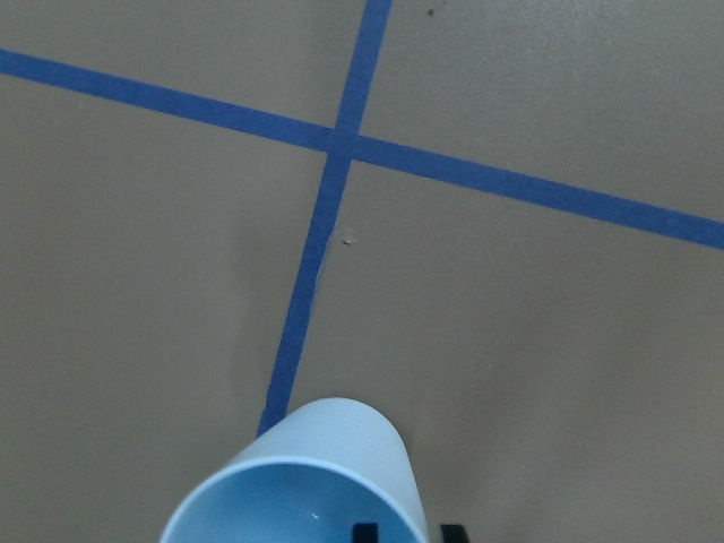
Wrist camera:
Depth of the point at (x=425, y=257) from the viewer (centimetres)? Roughly is fine. Spell it out.

twenty-one centimetres

Along the viewing direction, how far away is the point at (x=268, y=257) (centimetres)? Roughly is fine. Spell it out.

twenty-one centimetres

If you measured straight from the point at (x=525, y=431) to the point at (x=139, y=23) with a ruler, what would you get (centimetres)? Roughly is fine. Spell it out.

twenty-three centimetres

How far from the point at (x=591, y=510) is the point at (x=425, y=257) (centimetres)? Roughly is fine. Spell it out.

twelve centimetres

Please report the distance between the lens and the point at (x=463, y=43). Report lengths in centimetres. Roughly is fine. Spell it out.

twenty centimetres

How far away does the point at (x=139, y=23) sit from the point where this was shot (centimetres)? Roughly is fine. Spell it out.

twenty-one centimetres

